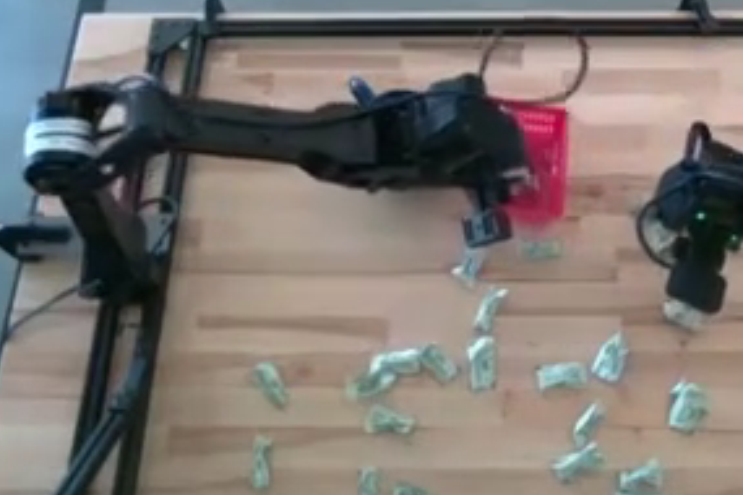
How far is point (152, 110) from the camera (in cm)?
67.9
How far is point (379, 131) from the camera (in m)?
0.775
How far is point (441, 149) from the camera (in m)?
0.773
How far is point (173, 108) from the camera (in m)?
0.691
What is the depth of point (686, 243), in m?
0.910
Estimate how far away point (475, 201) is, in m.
0.894
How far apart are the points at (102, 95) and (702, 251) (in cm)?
60.9
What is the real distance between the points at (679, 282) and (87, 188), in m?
0.571
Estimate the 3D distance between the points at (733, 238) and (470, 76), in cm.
32.4
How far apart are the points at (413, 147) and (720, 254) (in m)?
0.364
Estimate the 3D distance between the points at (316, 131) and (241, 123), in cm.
6.6
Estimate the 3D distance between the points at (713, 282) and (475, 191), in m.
0.267
